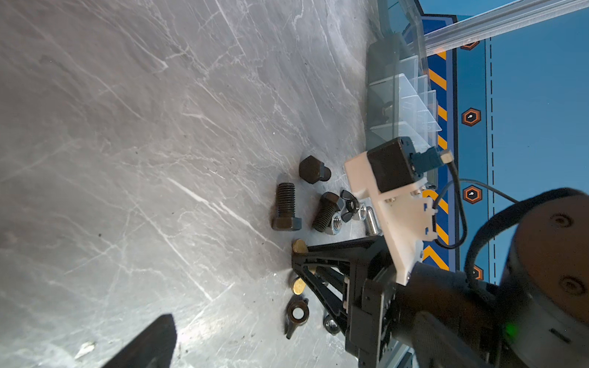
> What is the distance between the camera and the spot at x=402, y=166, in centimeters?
The spot at x=402, y=166 sits about 16.5 centimeters away.
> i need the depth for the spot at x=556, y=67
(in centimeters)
It's about 58.0 centimeters away.
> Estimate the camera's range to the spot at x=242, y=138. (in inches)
Maybe 7.9 inches.
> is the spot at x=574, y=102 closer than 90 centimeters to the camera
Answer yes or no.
yes
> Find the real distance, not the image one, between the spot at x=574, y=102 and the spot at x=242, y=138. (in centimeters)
Looks like 78.1 centimeters.
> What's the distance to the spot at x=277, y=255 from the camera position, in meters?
Maybe 0.230 meters.
